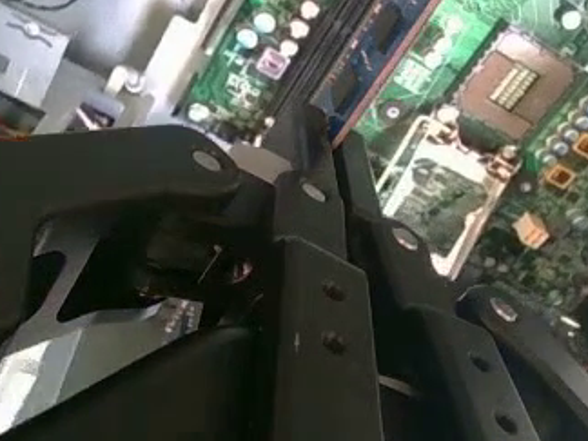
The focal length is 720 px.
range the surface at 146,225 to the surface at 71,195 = 1.6 cm
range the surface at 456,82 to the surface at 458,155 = 3.3 cm
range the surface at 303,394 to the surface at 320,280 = 2.3 cm
